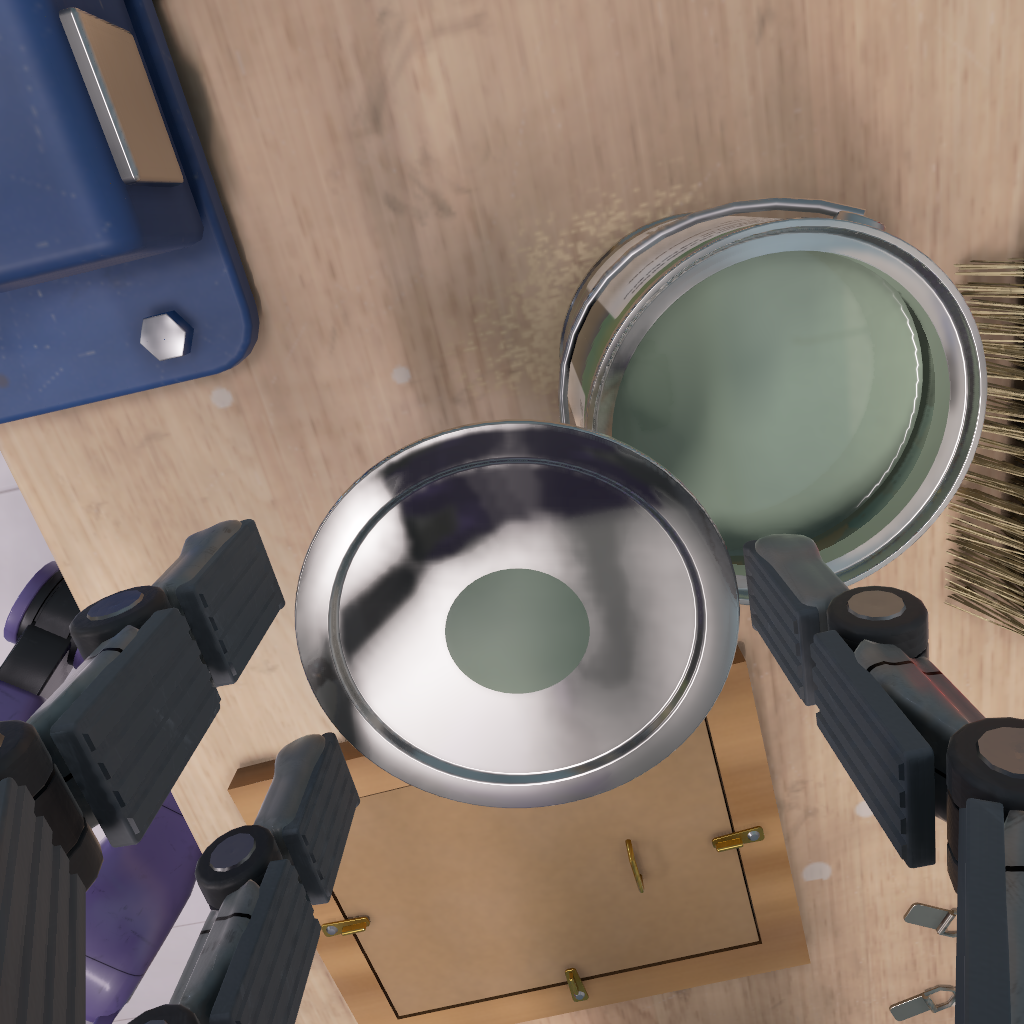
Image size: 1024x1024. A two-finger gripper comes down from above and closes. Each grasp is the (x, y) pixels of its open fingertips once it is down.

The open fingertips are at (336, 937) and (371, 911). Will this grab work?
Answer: No

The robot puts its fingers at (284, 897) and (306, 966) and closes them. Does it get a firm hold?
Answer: No

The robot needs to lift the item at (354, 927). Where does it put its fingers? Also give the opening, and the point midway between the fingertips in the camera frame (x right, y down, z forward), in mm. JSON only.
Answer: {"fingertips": [[338, 892], [366, 956]], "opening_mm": 46, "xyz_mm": [-82, 211, 389]}

